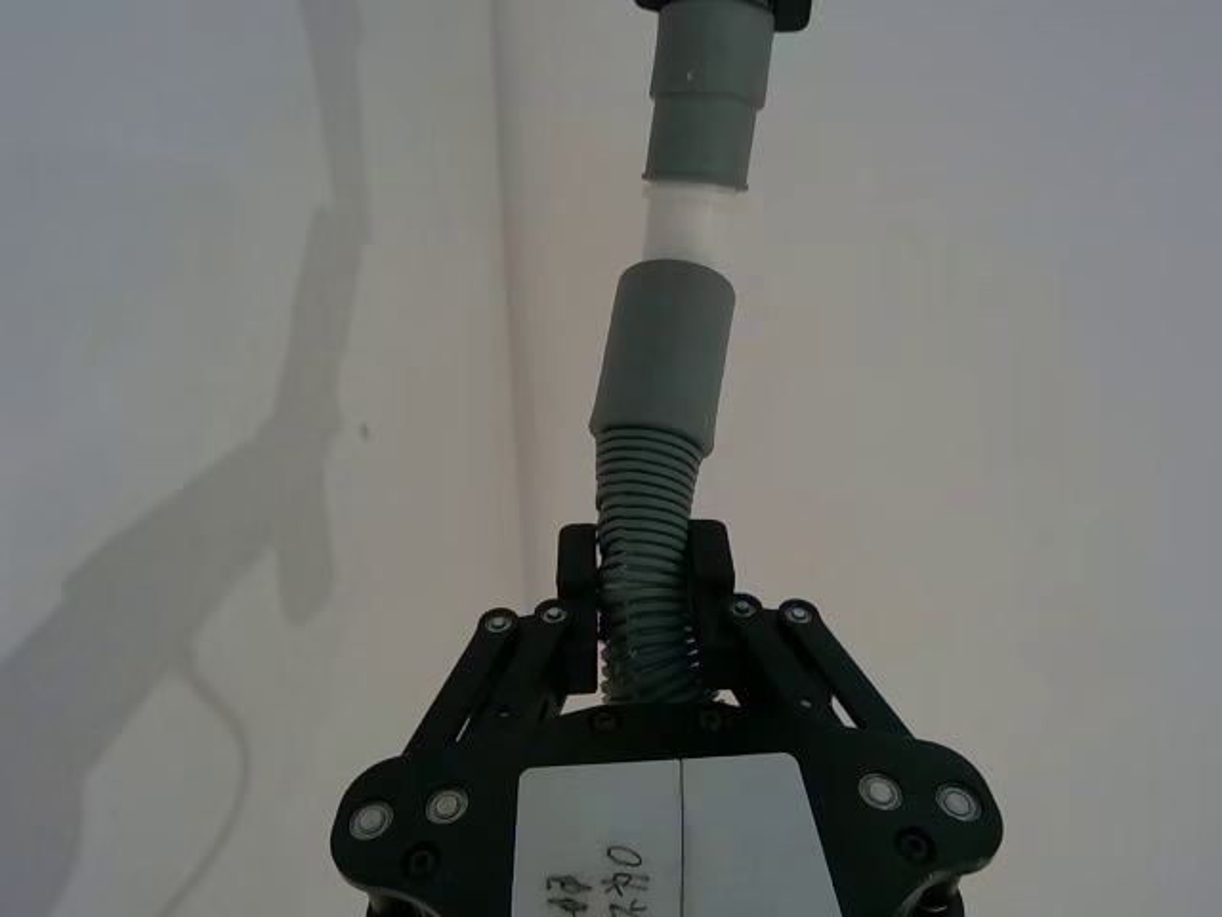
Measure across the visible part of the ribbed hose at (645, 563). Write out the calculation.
True size ~ 1.7 cm
Edges: (602, 565), (684, 563)
Size in pixels = sqrt((684 - 602)**2 + (565 - 563)**2) = 82 px
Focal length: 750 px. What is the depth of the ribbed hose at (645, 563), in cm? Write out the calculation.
Distance = focal length * true size / size in pixels = 750 * 1.7 / 82 = 15.5 cm
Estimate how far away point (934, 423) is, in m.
0.416
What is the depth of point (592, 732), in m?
0.115
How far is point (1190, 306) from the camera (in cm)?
39.6
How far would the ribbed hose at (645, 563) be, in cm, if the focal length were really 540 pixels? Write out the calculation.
Distance = focal length * true size / size in pixels = 540 * 1.7 / 82 = 11.2 cm
